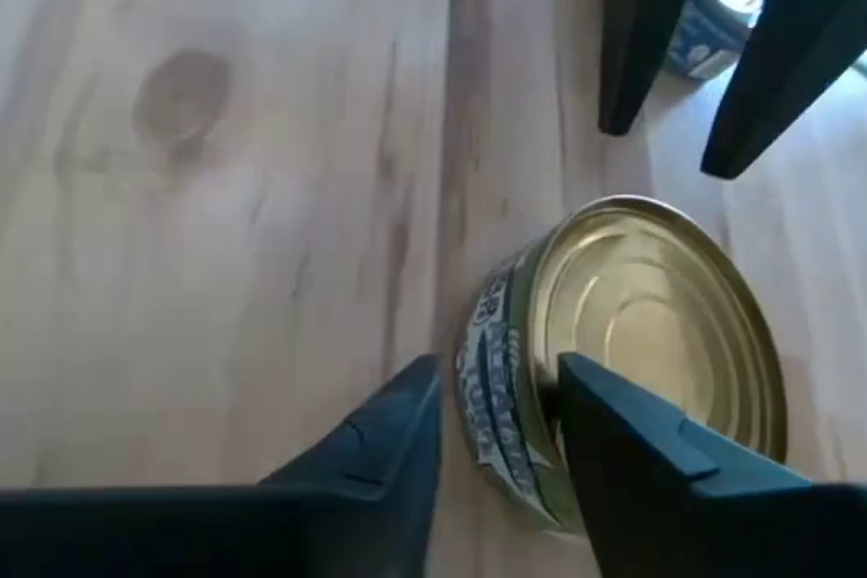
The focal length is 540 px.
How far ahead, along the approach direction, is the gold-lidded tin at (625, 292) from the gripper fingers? 0.5 inches
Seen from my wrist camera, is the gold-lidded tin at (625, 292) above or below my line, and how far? 0.5 inches up
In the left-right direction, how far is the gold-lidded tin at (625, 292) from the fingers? 1.0 inches to the right
